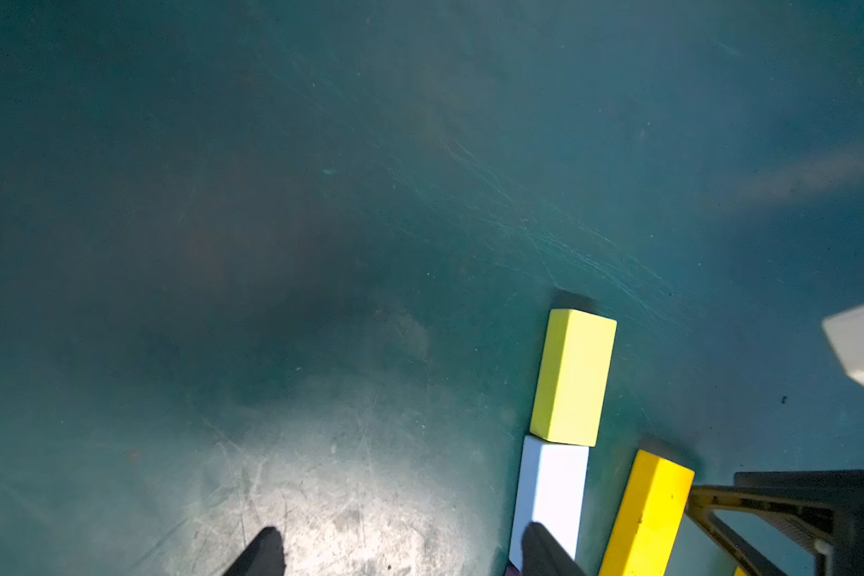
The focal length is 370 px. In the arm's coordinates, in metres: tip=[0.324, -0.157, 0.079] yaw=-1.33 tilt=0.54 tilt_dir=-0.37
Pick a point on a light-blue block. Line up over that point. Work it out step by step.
Light-blue block: pixel (548, 489)
Spot straight below the gripper: (352, 436)
Offset right in the image ~ 0.090 m
Offset up in the image ~ -0.029 m
Image right, in the arm's axes = (cos(yaw), sin(yaw)) = (cos(-1.33), sin(-1.33)) = (0.238, -0.971)
Image up, in the arm's axes = (-sin(yaw), cos(yaw)) = (0.971, 0.238)
Move = offset right * image right + offset up * image up = 0.090 * (0.238, -0.971) + (-0.029) * (0.971, 0.238) = (-0.007, -0.094) m
Target = tip + move = (0.324, -0.157) + (-0.007, -0.094) = (0.317, -0.251) m
Length of the move = sqrt((-0.007)**2 + (-0.094)**2) = 0.094 m
Lined up before the move (within 0.02 m)? 0.094 >= 0.02, so no
